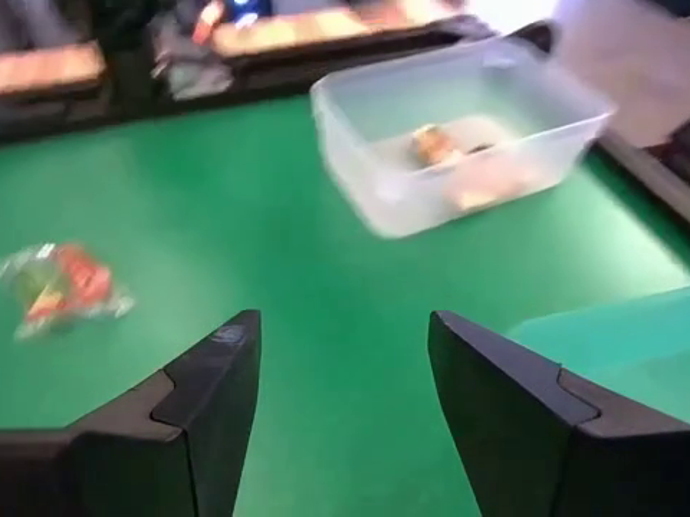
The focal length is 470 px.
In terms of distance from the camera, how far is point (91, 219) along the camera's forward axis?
13.34 inches

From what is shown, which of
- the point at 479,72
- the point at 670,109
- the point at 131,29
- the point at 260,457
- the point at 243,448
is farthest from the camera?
the point at 670,109

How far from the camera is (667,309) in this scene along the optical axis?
9.62 inches

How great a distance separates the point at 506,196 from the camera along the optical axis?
1.168 feet

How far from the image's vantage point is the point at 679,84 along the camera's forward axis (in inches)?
81.02

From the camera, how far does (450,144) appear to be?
0.401 metres

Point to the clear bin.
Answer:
(459, 137)

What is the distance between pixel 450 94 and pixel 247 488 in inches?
13.59

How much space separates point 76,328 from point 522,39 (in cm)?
48.1

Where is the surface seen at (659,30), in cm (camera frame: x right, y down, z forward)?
(153.2, -111.5, 238.2)

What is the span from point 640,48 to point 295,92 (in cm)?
244.8

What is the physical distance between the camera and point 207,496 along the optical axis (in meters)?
0.065

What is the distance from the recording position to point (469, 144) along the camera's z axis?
40.8 cm

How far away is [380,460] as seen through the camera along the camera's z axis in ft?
0.782

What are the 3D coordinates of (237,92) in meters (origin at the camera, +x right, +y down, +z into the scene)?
(-0.101, -0.156, 0.434)

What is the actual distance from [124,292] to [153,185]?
4.18 inches

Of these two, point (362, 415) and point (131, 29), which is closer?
point (362, 415)

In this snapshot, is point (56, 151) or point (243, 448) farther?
point (56, 151)
